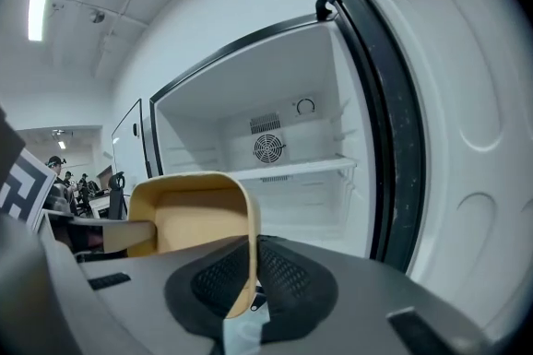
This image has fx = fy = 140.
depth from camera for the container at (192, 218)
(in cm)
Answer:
The camera is 14.8 centimetres from the container at (192, 218).
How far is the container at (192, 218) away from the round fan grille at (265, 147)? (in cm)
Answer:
Looks like 29.4 centimetres.
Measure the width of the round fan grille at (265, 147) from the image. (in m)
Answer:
0.083 metres wide.
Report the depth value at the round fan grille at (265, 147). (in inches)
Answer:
Estimated at 15.6 inches.
